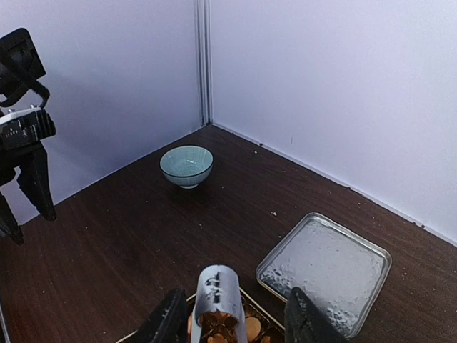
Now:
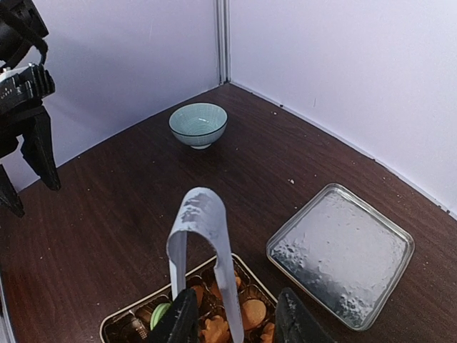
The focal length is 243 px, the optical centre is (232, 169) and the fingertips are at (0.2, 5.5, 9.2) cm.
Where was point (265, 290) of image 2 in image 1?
[260, 307]
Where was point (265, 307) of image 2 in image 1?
[259, 323]
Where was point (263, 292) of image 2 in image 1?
[257, 309]
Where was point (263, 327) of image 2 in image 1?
[260, 340]
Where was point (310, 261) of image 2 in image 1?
[296, 282]
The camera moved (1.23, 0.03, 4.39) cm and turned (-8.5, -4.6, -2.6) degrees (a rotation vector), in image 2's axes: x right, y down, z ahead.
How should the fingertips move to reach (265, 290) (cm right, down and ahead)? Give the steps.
In image 1: (260, 307)
Lens distortion: too large to triangulate
Depth by eye ≈ 23.0 cm
Right of the camera ≈ 3.5 cm
Down from the camera ≈ 12.6 cm
Offset = (right, down, depth) - fingertips = (3.5, 12.6, 23.0) - (0.2, 5.5, 9.2) = (3.3, 7.1, 13.8) cm
Between the fingers? no
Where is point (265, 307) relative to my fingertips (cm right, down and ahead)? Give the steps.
In image 1: (259, 323)
Lens distortion: too large to triangulate
Depth by eye ≈ 23.1 cm
Right of the camera ≈ 3.6 cm
Down from the camera ≈ 14.8 cm
Offset = (right, down, depth) - fingertips = (3.6, 14.8, 23.1) - (0.2, 5.5, 9.2) = (3.4, 9.3, 13.9) cm
Between the fingers? no
